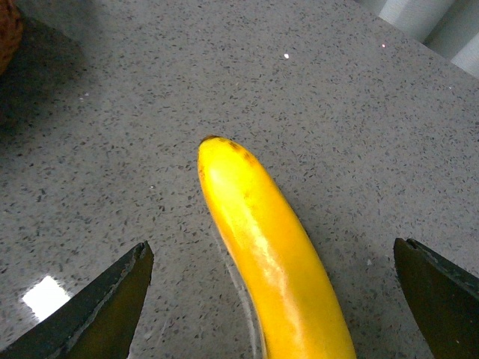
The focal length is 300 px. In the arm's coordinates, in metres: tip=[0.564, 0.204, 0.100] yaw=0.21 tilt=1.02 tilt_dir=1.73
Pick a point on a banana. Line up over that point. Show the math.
Banana: at (273, 255)
Where the gripper would land: (252, 267)
Gap right in the picture ≈ 0.008 m
Gap up in the picture ≈ 0.004 m
Picture right, in the arm's axes = (cos(yaw), sin(yaw)) = (cos(0.21), sin(0.21)) = (0.978, 0.208)
Picture up, in the arm's axes = (-sin(yaw), cos(yaw)) = (-0.208, 0.978)
Move = gap right * picture right + gap up * picture up = 0.008 * (0.978, 0.208) + 0.004 * (-0.208, 0.978) = (0.007, 0.006) m
Target = tip + move = (0.564, 0.204) + (0.007, 0.006) = (0.571, 0.210) m
Distance to move = sqrt(0.007^2 + 0.006^2) = 0.009 m
Already lined up (within 0.02 m)? 0.009 < 0.02, so yes
